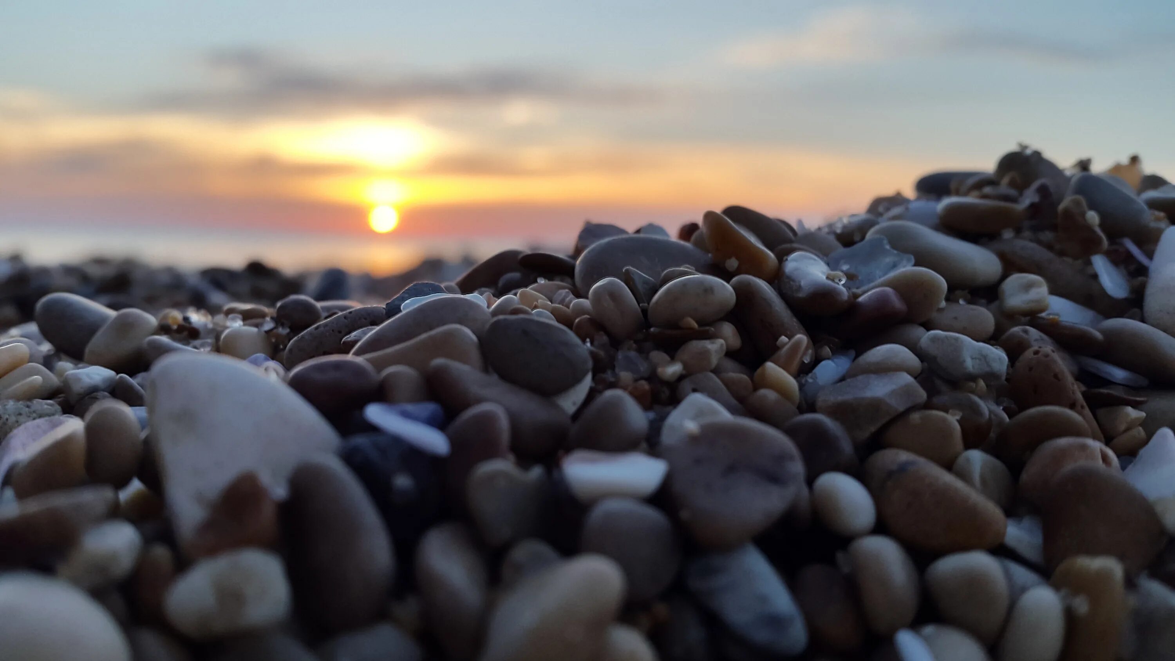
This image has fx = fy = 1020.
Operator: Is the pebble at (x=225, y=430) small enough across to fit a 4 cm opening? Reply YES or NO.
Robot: YES
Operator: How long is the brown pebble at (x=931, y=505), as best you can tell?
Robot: 2.2 cm
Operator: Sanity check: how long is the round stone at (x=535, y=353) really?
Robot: 1.7 cm
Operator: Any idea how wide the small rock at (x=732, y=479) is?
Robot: 1.8 cm
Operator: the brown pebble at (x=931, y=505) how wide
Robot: 1.2 cm
